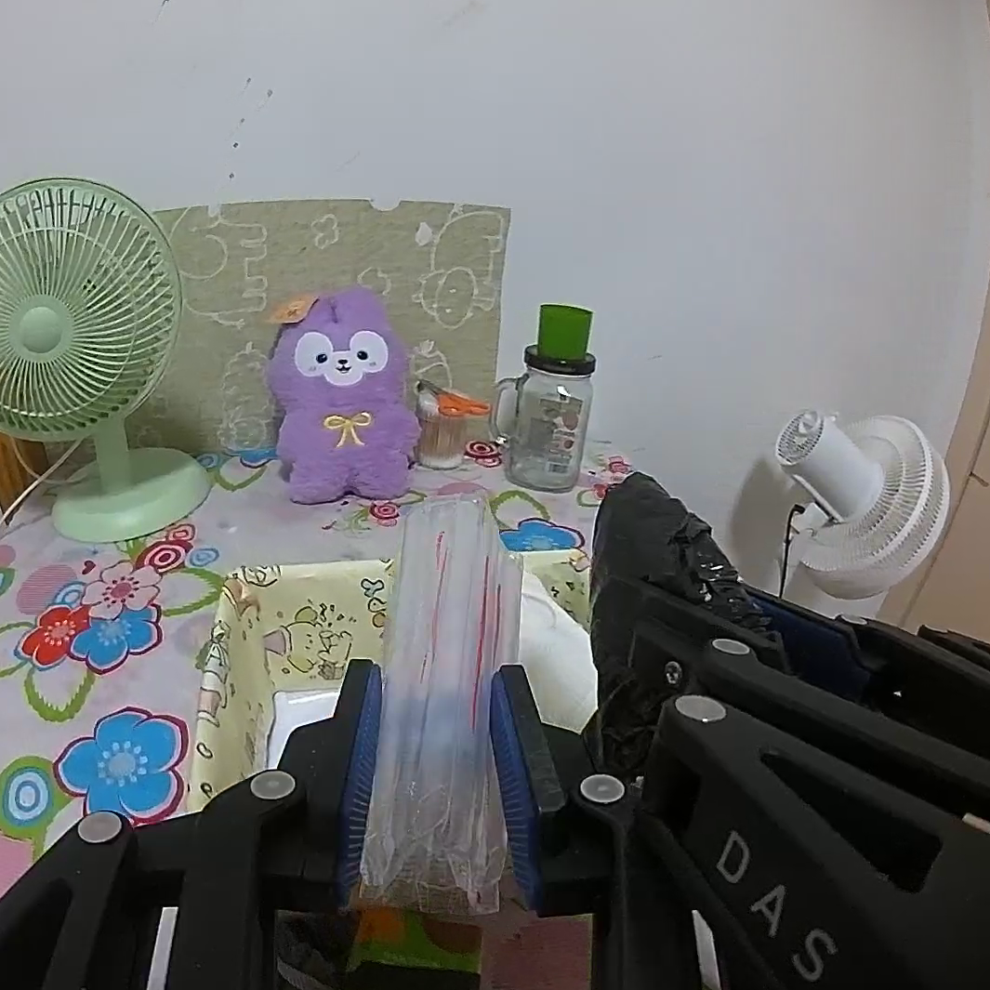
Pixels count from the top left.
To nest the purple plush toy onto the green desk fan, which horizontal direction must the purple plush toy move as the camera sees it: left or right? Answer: Left
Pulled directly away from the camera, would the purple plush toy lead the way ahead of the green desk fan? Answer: Yes
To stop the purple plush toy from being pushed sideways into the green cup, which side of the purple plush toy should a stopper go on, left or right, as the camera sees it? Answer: Right
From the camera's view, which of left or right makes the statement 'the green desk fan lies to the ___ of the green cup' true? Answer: Left
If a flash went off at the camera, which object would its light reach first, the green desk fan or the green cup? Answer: The green desk fan
